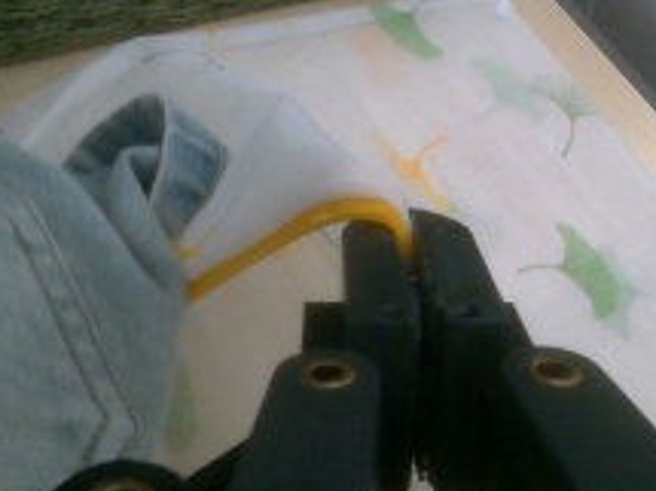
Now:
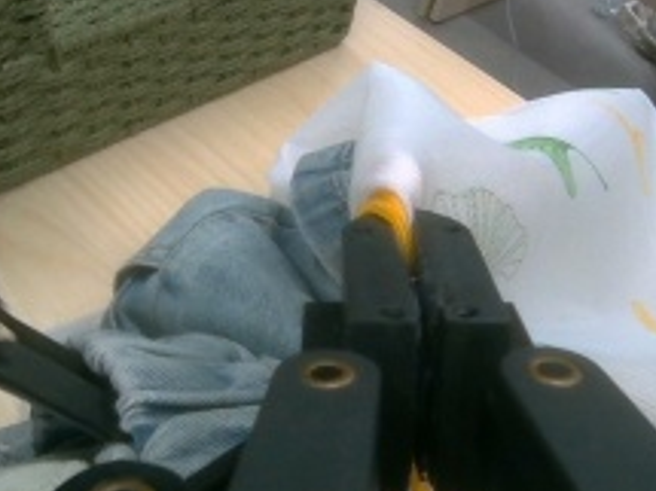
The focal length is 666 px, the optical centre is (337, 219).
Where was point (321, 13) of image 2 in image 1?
out of view
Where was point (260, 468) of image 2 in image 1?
on the gripper
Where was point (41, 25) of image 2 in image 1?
out of view
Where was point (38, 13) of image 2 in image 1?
out of view
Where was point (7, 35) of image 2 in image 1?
out of view
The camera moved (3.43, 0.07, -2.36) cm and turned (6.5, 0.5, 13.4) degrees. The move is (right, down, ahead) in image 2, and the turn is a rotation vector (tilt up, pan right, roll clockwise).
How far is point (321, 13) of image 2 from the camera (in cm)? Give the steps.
Same point in image 1: out of view, so can't triangulate
Estimated depth ≈ 44.5 cm
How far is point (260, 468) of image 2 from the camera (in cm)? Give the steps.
Same point in image 1: it moves with the camera, so can't triangulate
Estimated depth ≈ 5.6 cm
